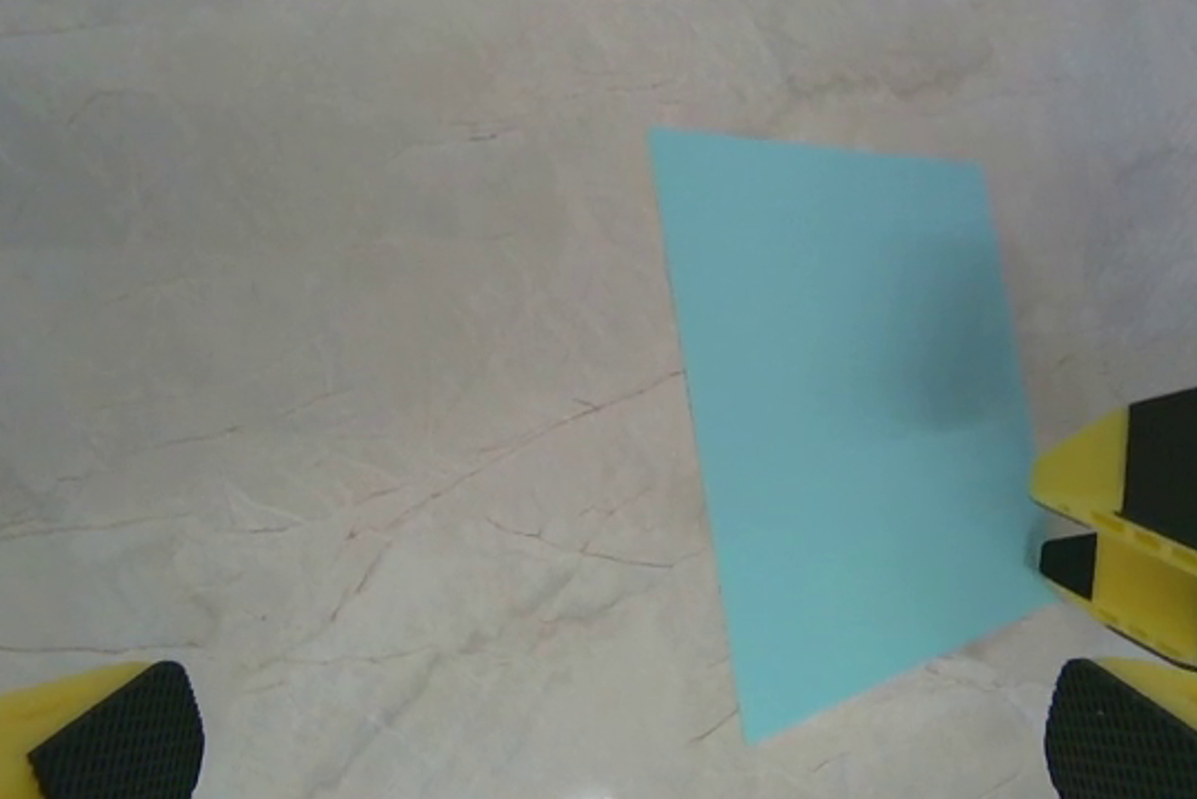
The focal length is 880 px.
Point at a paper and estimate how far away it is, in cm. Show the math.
Pixel: (848, 417)
Edge pixels: (817, 149), (902, 674)
Apparent size = √((902 − 817)² + (674 − 149)²) = 532 px
Real size ≈ 19.0 cm
Distance from the camera = focal length × real size ÷ apparent size = 880 × 19.0 ÷ 532 = 31.4 cm
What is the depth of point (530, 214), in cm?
24.3
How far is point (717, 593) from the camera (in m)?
0.262
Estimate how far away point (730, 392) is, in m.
0.278
